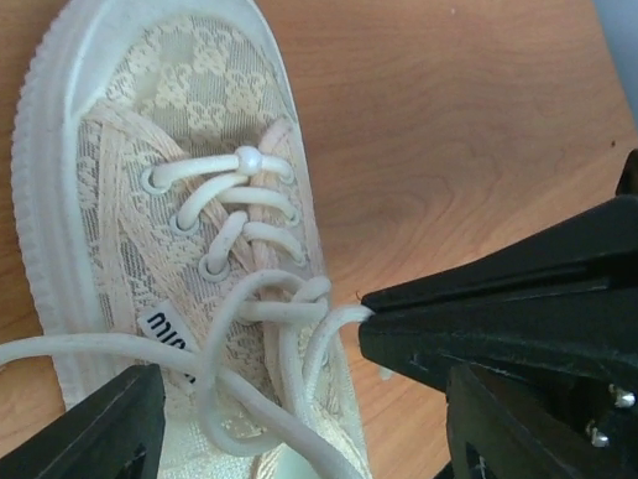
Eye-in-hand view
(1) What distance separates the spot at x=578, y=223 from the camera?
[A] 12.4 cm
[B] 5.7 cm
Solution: [A]
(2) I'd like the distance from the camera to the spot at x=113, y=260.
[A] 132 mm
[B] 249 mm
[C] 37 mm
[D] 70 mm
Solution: [A]
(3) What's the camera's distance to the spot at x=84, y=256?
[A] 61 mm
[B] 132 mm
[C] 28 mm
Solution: [B]
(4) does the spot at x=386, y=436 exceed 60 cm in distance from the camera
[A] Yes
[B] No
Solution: [B]
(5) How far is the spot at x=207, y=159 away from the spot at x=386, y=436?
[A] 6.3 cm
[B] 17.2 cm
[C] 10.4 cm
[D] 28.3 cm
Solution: [B]
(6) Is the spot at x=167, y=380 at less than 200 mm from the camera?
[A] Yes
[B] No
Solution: [A]
